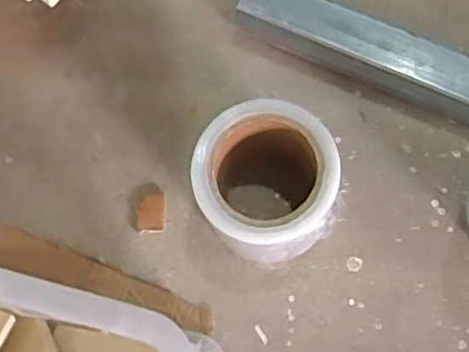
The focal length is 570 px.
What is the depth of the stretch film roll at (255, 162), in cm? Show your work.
Opposite edges: (265, 98), (266, 264)
Actual size ≈ 13.7 cm
Apparent size = √((266 − 265)² + (264 − 98)²) = 166 px
Depth = focal length × actual size ÷ apparent size = 570 × 13.7 ÷ 166 = 47.0 cm
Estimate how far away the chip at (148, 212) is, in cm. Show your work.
Opposite edges: (151, 192), (151, 233)
Actual size ≈ 3.6 cm
Apparent size = 233 − 192 = 41 px
Depth = focal length × actual size ÷ apparent size = 570 × 3.6 ÷ 41 = 50.0 cm
